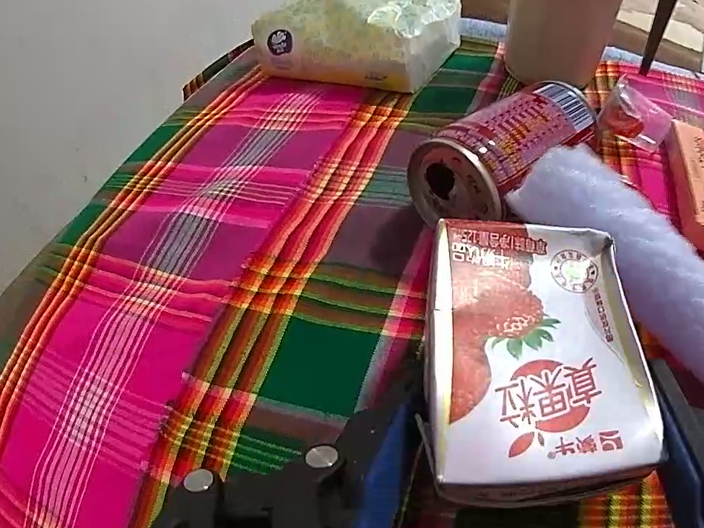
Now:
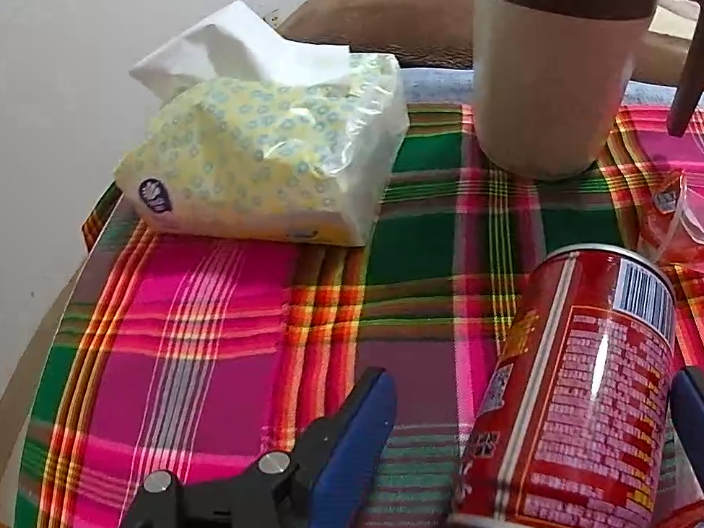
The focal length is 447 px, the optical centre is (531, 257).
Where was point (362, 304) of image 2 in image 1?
[404, 117]
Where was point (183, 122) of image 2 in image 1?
[313, 0]
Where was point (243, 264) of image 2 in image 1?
[328, 93]
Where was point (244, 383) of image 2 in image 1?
[313, 140]
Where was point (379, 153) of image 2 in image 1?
[437, 44]
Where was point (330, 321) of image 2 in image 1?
[381, 120]
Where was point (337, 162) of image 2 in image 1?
[411, 33]
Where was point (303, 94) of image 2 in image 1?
out of view
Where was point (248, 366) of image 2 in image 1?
[319, 133]
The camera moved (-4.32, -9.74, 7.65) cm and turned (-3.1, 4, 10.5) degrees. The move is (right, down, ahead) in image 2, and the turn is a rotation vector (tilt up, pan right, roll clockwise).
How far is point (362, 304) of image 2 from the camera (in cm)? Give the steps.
In image 1: (404, 117)
Lens distortion: too large to triangulate
Depth by eye: about 16.1 cm
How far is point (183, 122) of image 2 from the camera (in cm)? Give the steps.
In image 1: (313, 0)
Lens distortion: too large to triangulate
Depth by eye: about 14.1 cm
